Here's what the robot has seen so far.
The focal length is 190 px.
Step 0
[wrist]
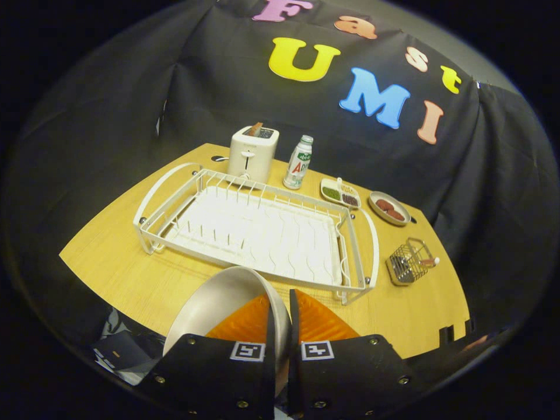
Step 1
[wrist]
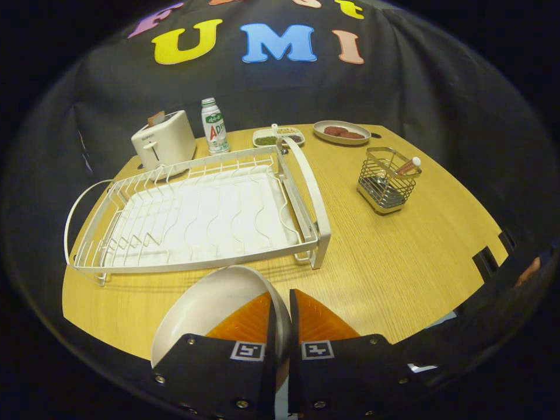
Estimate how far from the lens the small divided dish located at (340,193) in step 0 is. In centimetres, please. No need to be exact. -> 66 cm
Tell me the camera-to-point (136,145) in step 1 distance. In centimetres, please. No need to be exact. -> 35 cm
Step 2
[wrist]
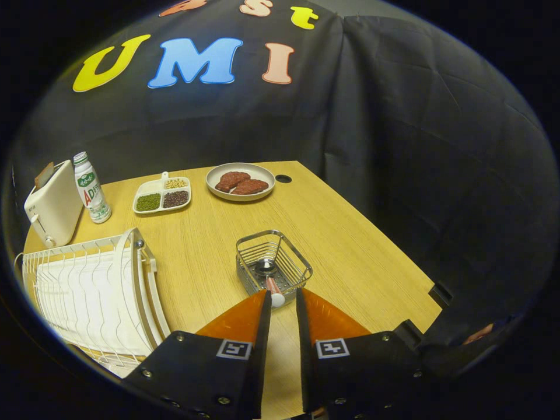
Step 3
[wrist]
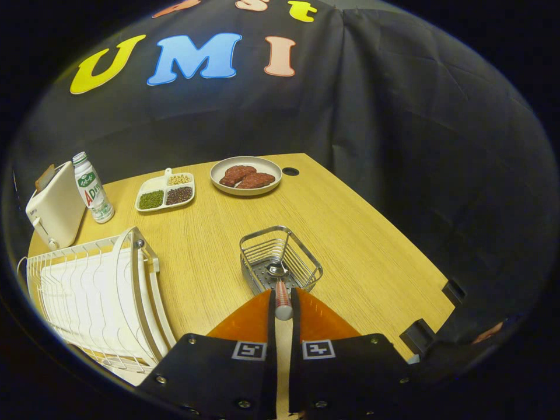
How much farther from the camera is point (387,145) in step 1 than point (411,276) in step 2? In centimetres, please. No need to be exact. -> 27 cm
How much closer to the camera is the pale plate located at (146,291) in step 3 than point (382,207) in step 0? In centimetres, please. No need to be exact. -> 46 cm
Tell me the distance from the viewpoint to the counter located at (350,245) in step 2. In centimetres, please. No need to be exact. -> 40 cm
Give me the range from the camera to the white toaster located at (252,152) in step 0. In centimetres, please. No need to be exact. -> 49 cm
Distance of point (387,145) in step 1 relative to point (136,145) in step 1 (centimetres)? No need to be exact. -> 80 cm
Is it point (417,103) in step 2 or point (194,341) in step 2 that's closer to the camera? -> point (194,341) in step 2
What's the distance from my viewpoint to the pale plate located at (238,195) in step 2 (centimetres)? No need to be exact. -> 47 cm
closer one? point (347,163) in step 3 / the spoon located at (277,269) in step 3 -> the spoon located at (277,269) in step 3
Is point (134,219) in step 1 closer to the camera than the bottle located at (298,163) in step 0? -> yes
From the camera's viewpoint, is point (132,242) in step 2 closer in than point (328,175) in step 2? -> yes
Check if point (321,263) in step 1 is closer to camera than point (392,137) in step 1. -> yes
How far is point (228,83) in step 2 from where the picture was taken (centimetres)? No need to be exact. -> 59 cm
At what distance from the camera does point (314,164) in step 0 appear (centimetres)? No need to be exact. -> 95 cm
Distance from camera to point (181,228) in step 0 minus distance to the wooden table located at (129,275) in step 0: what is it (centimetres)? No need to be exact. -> 12 cm
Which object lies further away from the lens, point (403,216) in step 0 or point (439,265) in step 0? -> point (403,216) in step 0
